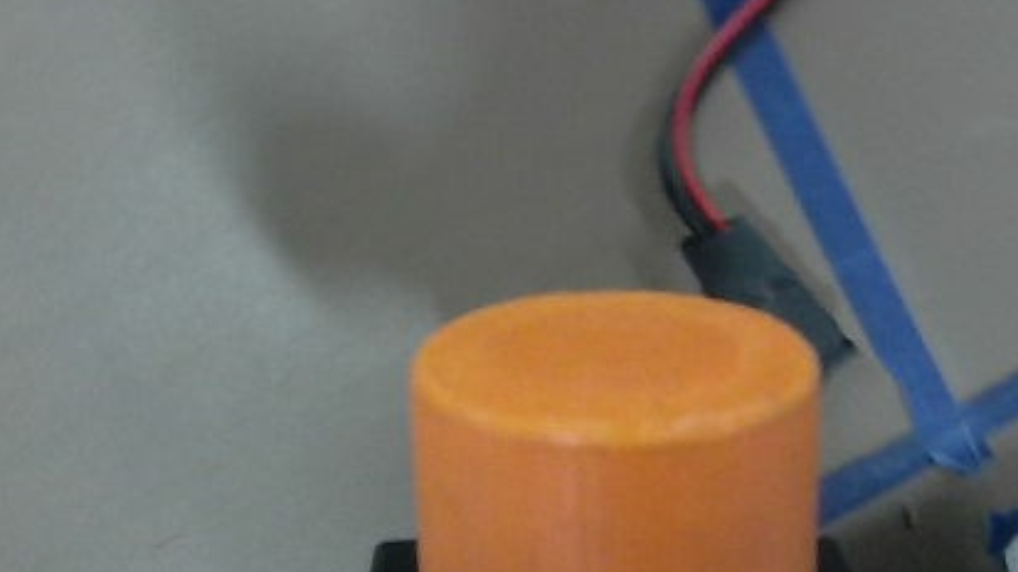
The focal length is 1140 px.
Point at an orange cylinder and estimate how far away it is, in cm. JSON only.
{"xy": [619, 442], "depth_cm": 12.1}
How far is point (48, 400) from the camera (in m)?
0.220
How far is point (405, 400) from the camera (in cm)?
22.6
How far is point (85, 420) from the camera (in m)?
0.222
